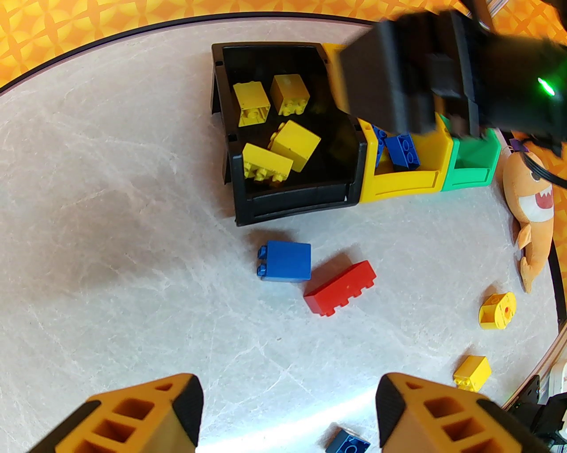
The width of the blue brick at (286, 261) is 3 centimeters.
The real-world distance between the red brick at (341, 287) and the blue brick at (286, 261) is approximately 5 centimeters.
